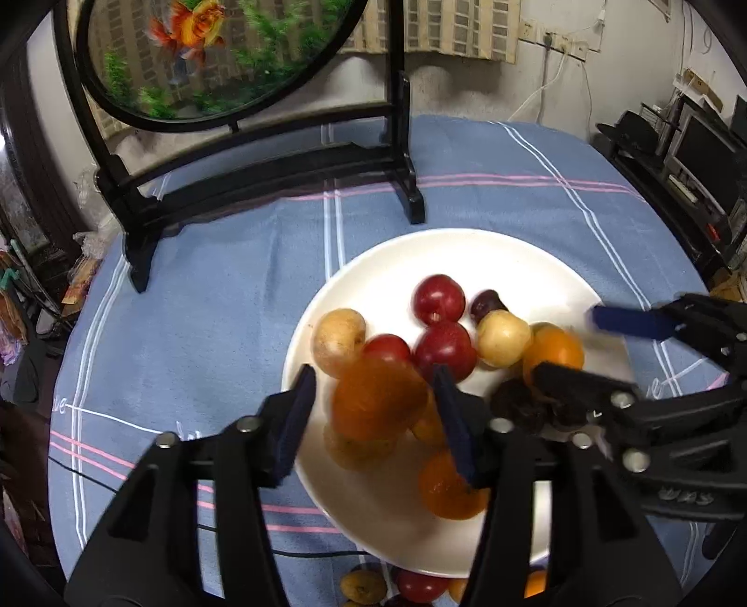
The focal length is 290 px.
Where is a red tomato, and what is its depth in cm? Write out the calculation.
Pixel: (387, 346)
Edges: (366, 342), (410, 351)
Size in pixels = sqrt((410 - 366)**2 + (351 - 342)**2) = 45 px
Actual size ~ 2.9 cm
Distance from the camera = focal length * actual size / size in pixels = 290 * 2.9 / 45 = 18.7 cm
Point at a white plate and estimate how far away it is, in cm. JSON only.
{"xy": [374, 506], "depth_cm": 13.7}
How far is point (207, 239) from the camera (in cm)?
29.2
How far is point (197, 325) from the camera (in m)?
0.227
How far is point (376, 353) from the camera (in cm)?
17.6
